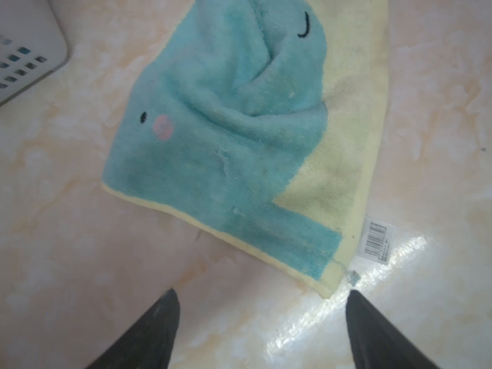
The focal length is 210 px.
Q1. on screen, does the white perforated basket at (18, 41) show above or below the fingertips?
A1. above

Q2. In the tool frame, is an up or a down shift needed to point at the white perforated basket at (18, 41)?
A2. up

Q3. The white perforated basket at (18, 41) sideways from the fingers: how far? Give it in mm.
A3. 183 mm to the left

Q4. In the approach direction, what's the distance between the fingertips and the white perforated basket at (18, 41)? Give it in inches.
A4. 5.0 in

